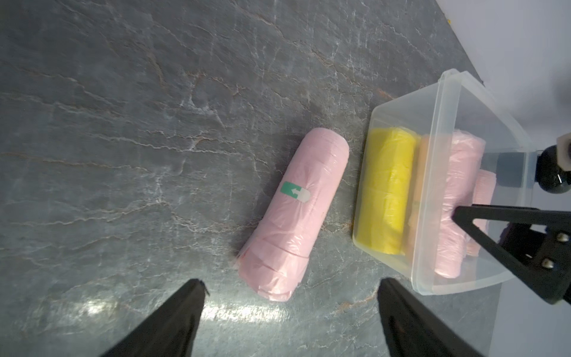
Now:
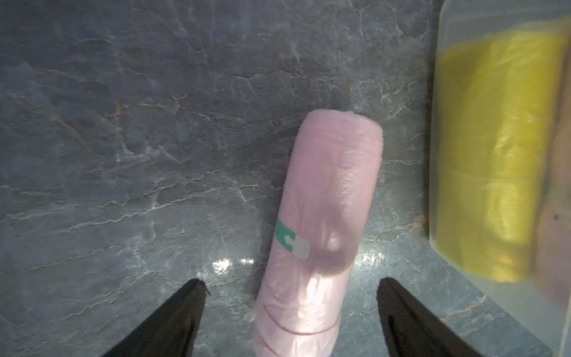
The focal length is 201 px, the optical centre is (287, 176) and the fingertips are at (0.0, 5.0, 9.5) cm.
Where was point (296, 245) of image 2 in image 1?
[301, 194]
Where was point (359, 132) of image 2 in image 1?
[342, 143]
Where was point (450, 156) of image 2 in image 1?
[370, 181]
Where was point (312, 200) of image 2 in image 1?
[317, 168]
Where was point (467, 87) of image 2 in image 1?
[381, 147]
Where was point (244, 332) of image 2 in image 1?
[217, 285]
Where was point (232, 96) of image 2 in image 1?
[270, 102]
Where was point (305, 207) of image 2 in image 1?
[311, 172]
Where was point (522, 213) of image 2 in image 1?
[399, 214]
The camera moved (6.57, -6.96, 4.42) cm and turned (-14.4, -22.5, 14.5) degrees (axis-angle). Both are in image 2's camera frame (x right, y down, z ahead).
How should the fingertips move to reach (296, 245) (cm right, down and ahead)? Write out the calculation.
In image 1: (301, 194)
Lens distortion: small
Corrected for the turn = (301, 194) rotated by (14.4, 22.5, -14.5) degrees = (385, 126)
Disparity in y = 126 - 245 = -119 px
Pixels from centre = 126 - 176 = -50 px
Depth = (focal length · move down - pixels from centre · move ahead) / disparity = (201 · (-6.96) - (-50) · 4.42) / (-119) = (-1398.96 - (-221)) / (-119) = -1177.96 / (-119) = 9.9 cm
Right of the camera ≈ 0.5 cm
Down from the camera ≈ 3.2 cm
From the fingertips = (right, down, depth) - fingertips = (0.5, 3.2, 9.9) - (0.0, 5.0, 9.5) = (0.5, -1.8, 0.4) cm
Between the fingers? maybe
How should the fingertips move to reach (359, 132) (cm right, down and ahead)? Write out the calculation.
In image 1: (342, 143)
Lens distortion: small
Corrected for the turn = (342, 143) rotated by (14.4, 22.5, -14.5) degrees = (432, 44)
Disparity in y = 44 - 132 = -88 px
Pixels from centre = 44 - 176 = -132 px
Depth = (focal length · move down - pixels from centre · move ahead) / disparity = (201 · (-6.96) - (-132) · 4.42) / (-88) = (-1398.96 - (-583.44)) / (-88) = -815.52 / (-88) = 9.3 cm
Right of the camera ≈ 3.4 cm
Down from the camera ≈ -1.9 cm
From the fingertips = (right, down, depth) - fingertips = (3.4, -1.9, 9.3) - (0.0, 5.0, 9.5) = (3.4, -6.9, -0.2) cm
Between the fingers? no
